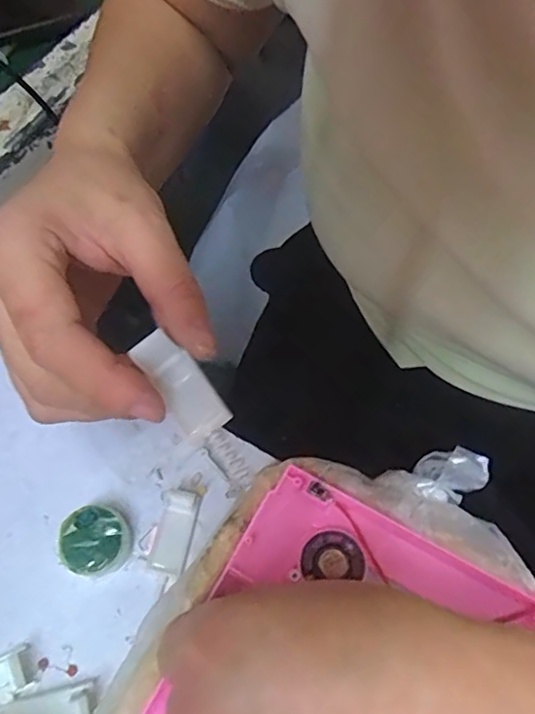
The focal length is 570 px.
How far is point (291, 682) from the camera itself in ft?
0.51

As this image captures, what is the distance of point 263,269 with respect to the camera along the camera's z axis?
0.52 metres

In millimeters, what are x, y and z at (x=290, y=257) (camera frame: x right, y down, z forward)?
(21, -92, 526)

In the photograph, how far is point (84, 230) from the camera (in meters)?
0.20

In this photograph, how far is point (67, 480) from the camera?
30.8cm

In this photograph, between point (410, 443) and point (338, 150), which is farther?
point (410, 443)

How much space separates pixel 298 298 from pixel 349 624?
1.276 ft

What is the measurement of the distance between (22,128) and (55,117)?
1.07 inches

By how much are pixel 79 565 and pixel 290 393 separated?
28.9 cm

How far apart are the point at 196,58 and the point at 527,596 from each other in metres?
0.34

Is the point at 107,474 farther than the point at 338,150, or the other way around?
the point at 107,474

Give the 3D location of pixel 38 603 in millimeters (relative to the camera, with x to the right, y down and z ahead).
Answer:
(-113, 122, 281)

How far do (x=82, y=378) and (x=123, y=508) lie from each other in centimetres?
13.8

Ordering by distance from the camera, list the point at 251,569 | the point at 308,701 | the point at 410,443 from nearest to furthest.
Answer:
the point at 308,701 < the point at 251,569 < the point at 410,443

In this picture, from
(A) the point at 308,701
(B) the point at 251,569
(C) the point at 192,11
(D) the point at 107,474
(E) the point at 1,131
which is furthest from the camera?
(E) the point at 1,131

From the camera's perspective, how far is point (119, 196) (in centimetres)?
21.7

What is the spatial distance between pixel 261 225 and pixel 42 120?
359 millimetres

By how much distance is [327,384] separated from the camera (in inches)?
20.91

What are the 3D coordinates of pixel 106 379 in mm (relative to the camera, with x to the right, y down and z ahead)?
(-53, 7, 186)

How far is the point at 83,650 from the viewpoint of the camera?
10.67 inches

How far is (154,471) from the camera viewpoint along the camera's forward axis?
31.0cm

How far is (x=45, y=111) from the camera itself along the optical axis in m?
0.42

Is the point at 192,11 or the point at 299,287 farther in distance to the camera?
the point at 299,287
